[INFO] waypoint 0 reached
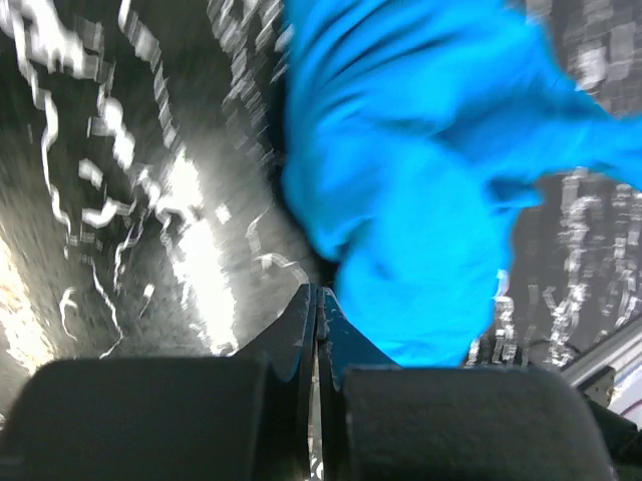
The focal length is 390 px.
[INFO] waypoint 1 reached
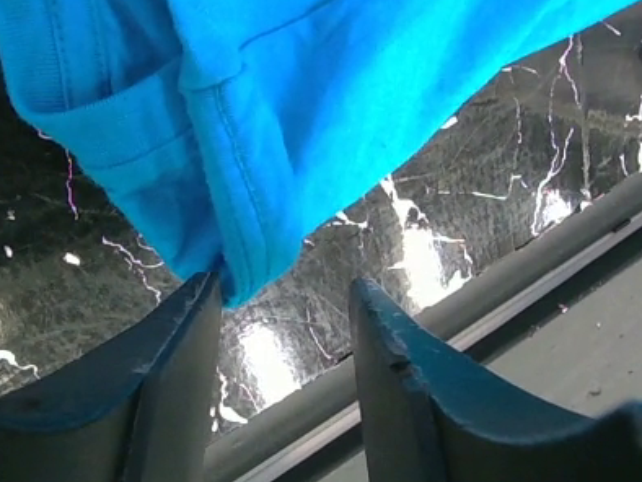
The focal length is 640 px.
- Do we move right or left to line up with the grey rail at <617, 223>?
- Right.
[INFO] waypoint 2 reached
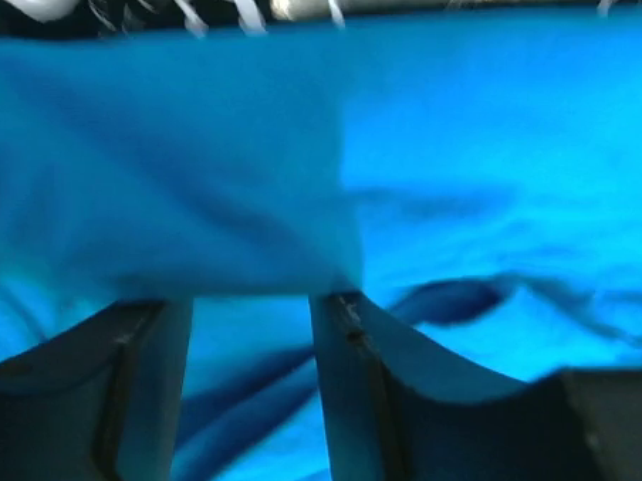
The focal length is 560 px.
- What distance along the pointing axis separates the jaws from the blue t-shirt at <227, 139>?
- Around 1.1 cm.
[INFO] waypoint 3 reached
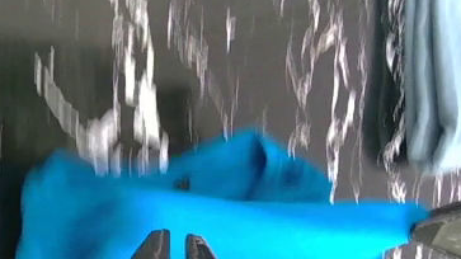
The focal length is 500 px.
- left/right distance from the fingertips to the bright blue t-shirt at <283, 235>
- 5.2 cm right.
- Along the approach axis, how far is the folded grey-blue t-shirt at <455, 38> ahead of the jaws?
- Around 31.9 cm.
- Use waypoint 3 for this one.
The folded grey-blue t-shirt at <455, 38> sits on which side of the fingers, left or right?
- Right.
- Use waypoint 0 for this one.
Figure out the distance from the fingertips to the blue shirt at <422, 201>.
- Around 9.8 cm.
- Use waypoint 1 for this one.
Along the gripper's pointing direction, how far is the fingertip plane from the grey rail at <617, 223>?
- Around 9.0 cm.
